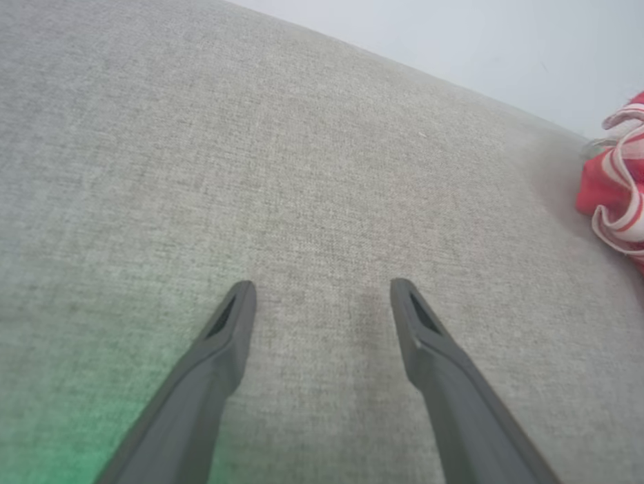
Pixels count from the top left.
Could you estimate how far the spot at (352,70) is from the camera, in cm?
Approximately 23.2 cm.
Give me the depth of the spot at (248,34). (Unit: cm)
About 22.1 cm from the camera.
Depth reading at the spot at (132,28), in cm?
I'd estimate 18.2 cm.
